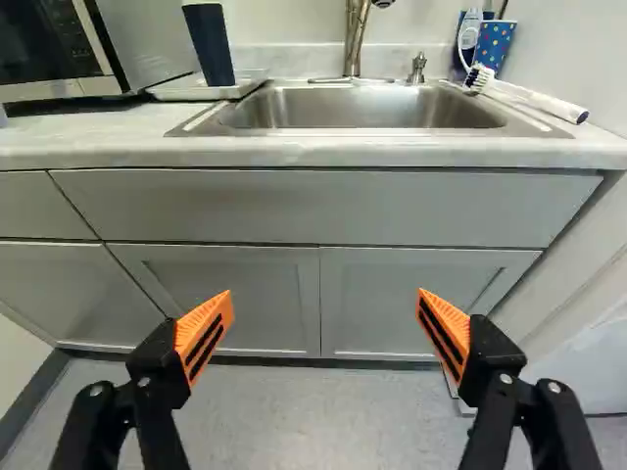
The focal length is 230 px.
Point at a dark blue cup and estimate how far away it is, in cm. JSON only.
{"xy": [209, 45], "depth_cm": 52.2}
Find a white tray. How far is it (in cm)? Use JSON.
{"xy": [199, 90], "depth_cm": 53.4}
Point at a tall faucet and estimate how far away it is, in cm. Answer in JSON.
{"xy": [356, 35], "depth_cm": 63.7}
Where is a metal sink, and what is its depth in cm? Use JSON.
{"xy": [360, 107], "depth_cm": 72.4}
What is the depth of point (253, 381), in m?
0.918
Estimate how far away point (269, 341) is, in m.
0.823
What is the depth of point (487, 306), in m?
0.630
